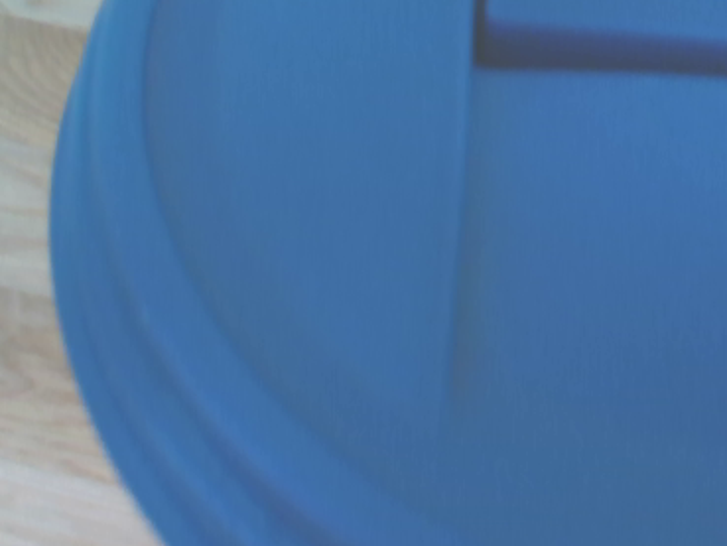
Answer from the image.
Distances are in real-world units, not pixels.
measured distance the spot at pixel (4, 14) to the spot at pixel (83, 527) = 19.1 cm
front-most of the spot at pixel (2, 294), the spot at pixel (4, 14) = the spot at pixel (2, 294)
distance from camera to the spot at pixel (0, 288) = 35.4 cm
viewer distance to the spot at pixel (67, 476) = 32.2 cm
lens-to-spot at pixel (83, 527) distance = 31.5 cm
